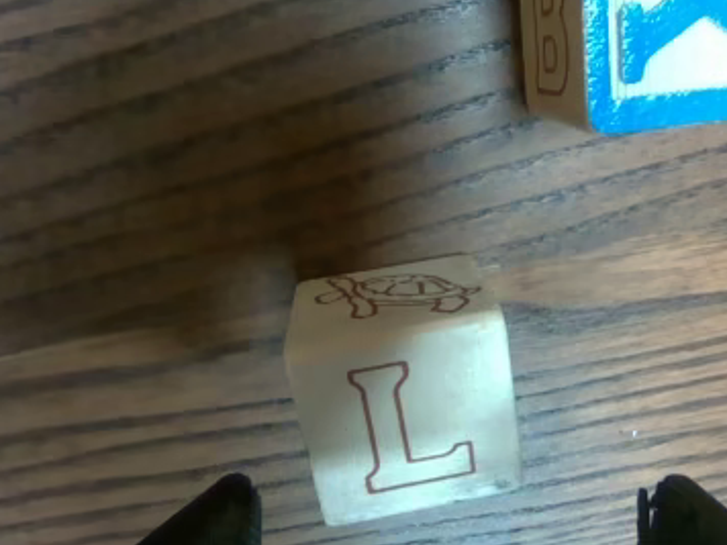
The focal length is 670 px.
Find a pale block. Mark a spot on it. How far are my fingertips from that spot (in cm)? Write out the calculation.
Where the fingertips would meet: at (440, 512), depth ~ 9.5 cm
Pale block: at (403, 409), depth ~ 9.1 cm
Forward = object depth - fingertip depth = 9.1 - 9.5 = -0.4 cm
Right of the fingertips ~ -0.5 cm
Down from the fingertips ~ -1.6 cm
Distance = sqrt(forward**2 + right**2 + down**2) = sqrt((-0.4)**2 + (-0.5)**2 + (-1.6)**2) = 1.7 cm
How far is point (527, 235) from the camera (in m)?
0.117
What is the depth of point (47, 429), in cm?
11.7
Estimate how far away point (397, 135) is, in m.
0.109
